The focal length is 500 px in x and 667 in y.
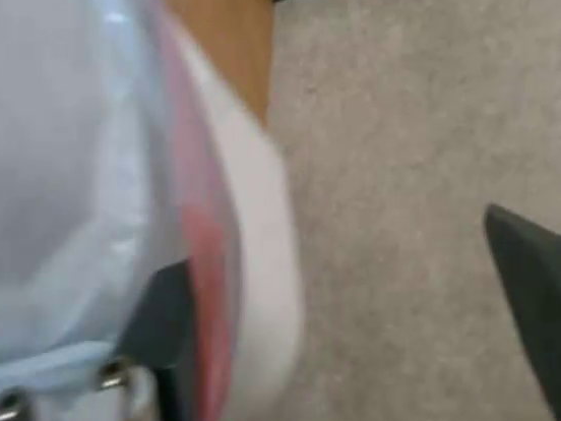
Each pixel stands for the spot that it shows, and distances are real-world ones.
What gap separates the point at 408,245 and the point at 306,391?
0.130 metres

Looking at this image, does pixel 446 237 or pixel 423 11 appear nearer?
pixel 446 237

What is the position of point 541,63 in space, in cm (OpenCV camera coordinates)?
(26.9, -11.4, 48.3)

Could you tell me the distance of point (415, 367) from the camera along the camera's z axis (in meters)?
0.376

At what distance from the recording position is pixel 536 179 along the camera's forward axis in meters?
0.420

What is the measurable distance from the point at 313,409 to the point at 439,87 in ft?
0.943

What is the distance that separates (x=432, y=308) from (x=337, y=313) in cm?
8.0

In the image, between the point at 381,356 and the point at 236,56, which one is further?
the point at 236,56

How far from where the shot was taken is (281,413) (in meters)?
0.394

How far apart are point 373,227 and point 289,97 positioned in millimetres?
188

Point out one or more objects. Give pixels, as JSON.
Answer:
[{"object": "trash can", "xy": [267, 259]}]

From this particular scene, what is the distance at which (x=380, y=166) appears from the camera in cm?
48.6

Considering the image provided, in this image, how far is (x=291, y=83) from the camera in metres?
0.595

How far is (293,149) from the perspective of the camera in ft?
1.767

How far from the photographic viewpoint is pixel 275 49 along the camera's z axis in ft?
2.111

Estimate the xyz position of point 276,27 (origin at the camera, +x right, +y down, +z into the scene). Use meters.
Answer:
(-0.003, -0.184, 0.666)

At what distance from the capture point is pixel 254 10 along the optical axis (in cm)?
61.0

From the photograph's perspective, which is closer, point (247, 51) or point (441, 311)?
point (441, 311)
